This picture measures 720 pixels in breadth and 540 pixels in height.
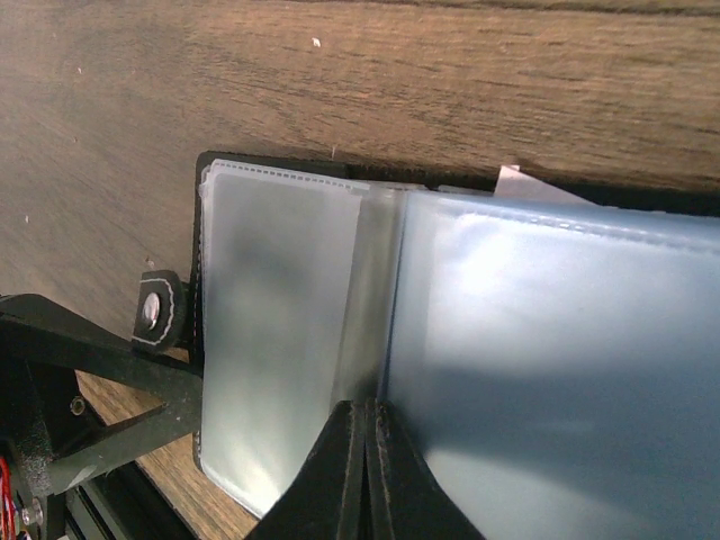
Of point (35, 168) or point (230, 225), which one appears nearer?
point (230, 225)

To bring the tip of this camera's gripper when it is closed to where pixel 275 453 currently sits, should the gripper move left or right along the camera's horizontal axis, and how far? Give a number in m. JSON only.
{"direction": "left", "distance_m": 0.022}

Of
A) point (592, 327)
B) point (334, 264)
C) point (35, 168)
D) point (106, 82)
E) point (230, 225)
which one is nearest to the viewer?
point (592, 327)

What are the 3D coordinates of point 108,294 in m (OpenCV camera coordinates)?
(-0.107, 0.010, 0.187)

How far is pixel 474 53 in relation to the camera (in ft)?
0.259

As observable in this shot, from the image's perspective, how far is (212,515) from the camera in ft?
0.504

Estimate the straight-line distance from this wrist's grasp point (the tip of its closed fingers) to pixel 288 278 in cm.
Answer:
3.7

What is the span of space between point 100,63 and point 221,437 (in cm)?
15.0

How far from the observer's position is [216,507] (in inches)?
5.96

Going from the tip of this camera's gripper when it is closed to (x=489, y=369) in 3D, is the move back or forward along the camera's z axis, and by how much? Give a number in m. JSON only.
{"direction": "back", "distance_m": 0.023}

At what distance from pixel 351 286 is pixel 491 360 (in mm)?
31

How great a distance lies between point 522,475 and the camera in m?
0.071

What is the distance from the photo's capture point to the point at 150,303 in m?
0.125

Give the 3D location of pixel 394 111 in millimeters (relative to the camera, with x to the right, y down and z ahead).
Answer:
(8, -33, 90)

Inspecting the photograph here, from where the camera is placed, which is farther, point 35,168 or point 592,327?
point 35,168

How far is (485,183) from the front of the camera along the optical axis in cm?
8.0

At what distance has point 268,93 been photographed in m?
0.113

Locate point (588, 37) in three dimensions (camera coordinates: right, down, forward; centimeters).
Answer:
(3.6, -3.6, 6.8)

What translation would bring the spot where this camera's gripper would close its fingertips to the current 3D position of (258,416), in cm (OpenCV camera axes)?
(-2.7, 0.3, 1.6)

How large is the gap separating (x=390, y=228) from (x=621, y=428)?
0.162 feet

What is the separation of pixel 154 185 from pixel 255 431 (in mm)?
94

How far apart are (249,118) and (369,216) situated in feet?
0.179

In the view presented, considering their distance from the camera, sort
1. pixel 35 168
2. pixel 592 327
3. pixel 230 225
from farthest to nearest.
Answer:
1. pixel 35 168
2. pixel 230 225
3. pixel 592 327

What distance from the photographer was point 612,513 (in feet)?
0.208

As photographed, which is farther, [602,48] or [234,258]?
[234,258]

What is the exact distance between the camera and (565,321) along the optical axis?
0.064 metres

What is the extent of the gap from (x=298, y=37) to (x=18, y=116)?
0.214 meters
